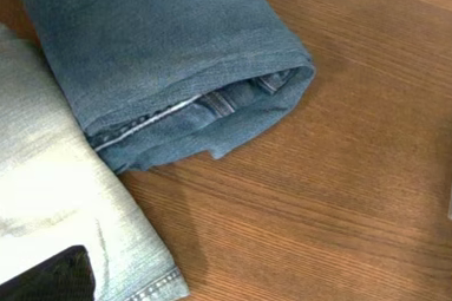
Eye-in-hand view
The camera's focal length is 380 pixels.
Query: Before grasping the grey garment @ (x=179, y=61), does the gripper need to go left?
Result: Yes.
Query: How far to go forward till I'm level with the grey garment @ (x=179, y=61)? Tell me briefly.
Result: The approach-axis offset between the TCP and the grey garment @ (x=179, y=61) is 216 millimetres.
